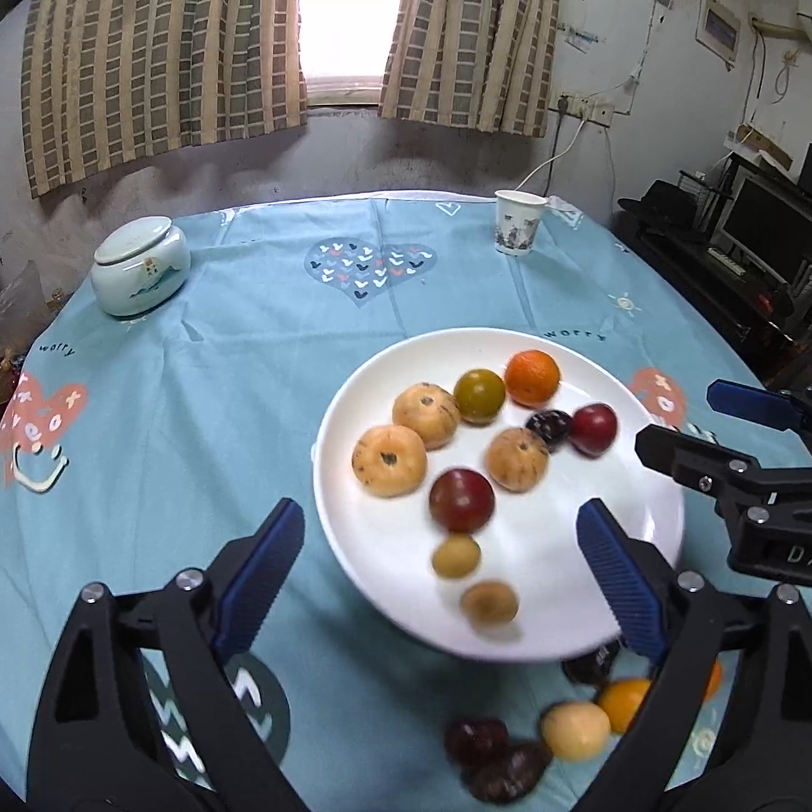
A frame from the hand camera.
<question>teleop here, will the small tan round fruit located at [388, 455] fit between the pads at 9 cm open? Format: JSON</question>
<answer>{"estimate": true}</answer>
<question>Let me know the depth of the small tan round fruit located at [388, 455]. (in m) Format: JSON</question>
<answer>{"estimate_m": 0.226}</answer>
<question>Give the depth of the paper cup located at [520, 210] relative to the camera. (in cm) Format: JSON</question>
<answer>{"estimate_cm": 45.8}</answer>
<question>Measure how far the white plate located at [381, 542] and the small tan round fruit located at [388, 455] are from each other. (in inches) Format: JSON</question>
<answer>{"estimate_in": 2.1}</answer>
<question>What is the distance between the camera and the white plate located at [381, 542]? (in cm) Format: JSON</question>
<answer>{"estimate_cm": 21.5}</answer>
